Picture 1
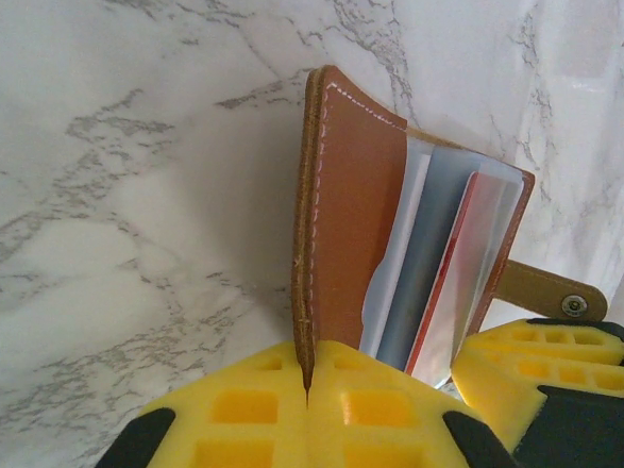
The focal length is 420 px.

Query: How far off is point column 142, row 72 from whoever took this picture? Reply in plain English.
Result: 70 mm or so.
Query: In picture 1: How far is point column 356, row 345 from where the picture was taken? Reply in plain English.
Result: It's roughly 128 mm from the lens.
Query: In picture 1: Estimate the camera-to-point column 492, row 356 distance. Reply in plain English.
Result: Its depth is about 162 mm.
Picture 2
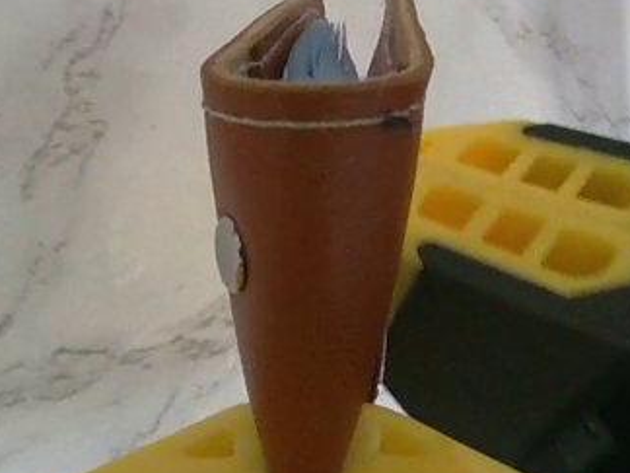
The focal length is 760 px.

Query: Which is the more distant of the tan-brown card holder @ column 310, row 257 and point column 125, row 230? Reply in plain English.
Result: It's point column 125, row 230.
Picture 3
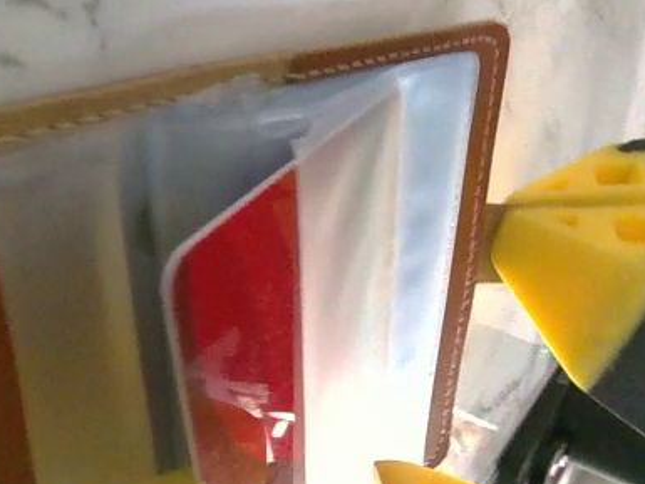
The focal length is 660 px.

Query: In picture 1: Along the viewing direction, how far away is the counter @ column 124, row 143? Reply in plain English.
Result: The depth is 71 mm.
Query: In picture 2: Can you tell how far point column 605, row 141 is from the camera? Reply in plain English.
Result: I'd say 147 mm.
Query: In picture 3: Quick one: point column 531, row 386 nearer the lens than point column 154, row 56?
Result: No.
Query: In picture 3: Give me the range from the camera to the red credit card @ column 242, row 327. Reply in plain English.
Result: I'd estimate 81 mm.
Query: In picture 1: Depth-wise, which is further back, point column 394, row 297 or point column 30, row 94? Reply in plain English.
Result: Point column 394, row 297 is further away.
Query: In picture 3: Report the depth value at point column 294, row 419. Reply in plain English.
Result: The depth is 102 mm.
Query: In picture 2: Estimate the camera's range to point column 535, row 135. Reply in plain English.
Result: Its depth is about 151 mm.
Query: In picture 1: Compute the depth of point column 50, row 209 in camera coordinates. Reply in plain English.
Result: 66 mm from the camera.
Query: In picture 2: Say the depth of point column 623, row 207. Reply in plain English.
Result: Somewhere near 138 mm.
